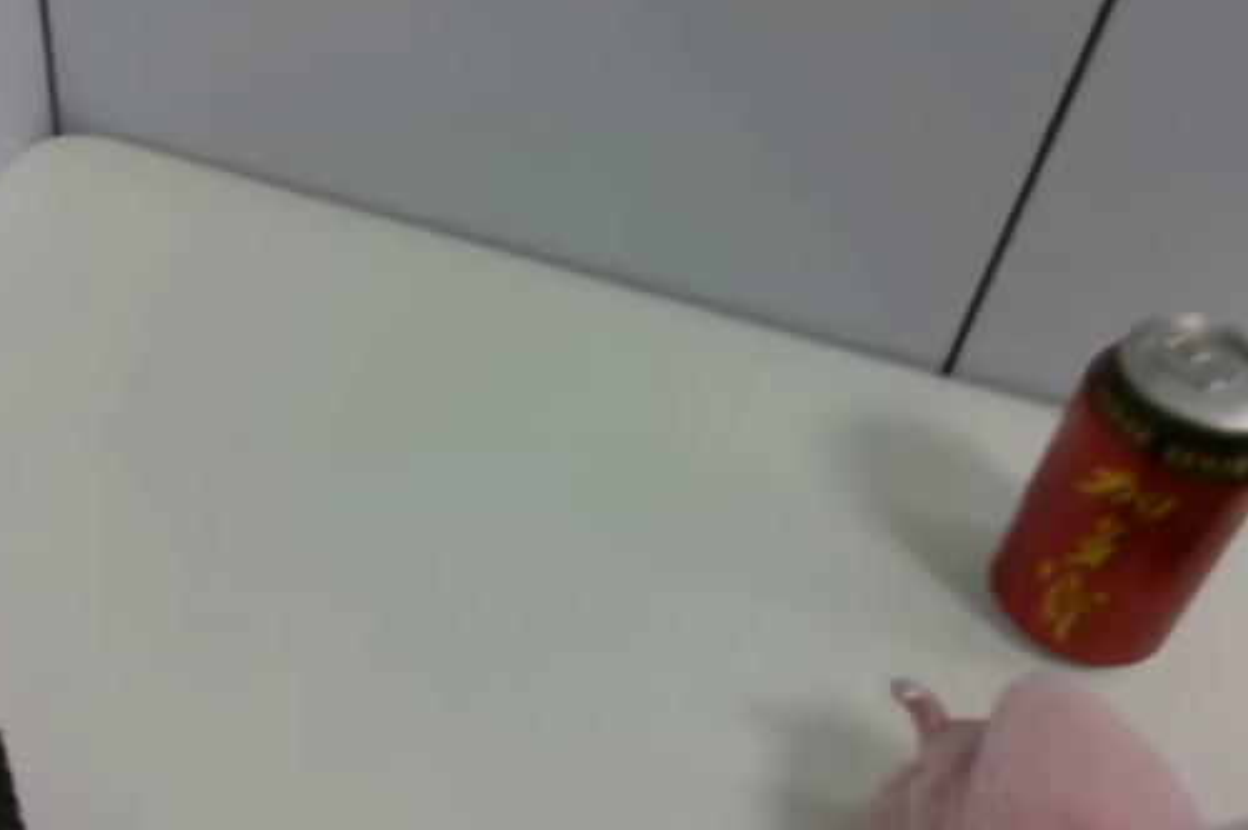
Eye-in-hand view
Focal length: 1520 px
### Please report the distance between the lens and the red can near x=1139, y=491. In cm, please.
The depth is 47.1 cm.

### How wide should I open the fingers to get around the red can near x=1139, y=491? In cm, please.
Probably around 6.1 cm.

